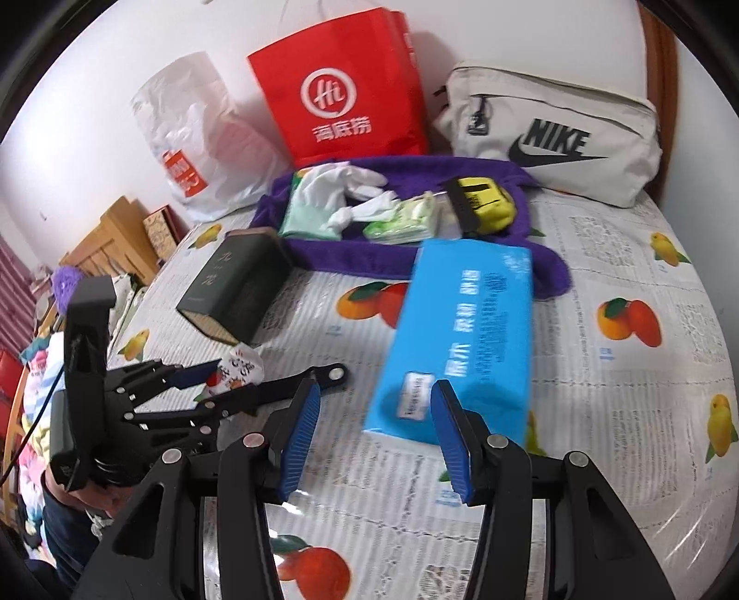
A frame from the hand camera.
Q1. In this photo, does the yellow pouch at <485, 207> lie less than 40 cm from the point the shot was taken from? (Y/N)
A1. Y

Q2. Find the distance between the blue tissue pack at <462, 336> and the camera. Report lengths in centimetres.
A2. 15.9 cm

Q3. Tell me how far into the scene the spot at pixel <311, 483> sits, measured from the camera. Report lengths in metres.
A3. 0.177 m

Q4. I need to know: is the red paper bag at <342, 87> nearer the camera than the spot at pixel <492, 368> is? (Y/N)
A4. N

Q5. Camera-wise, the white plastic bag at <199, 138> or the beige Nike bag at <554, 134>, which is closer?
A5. the beige Nike bag

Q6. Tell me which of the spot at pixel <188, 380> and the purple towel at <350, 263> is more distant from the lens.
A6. the purple towel at <350, 263>

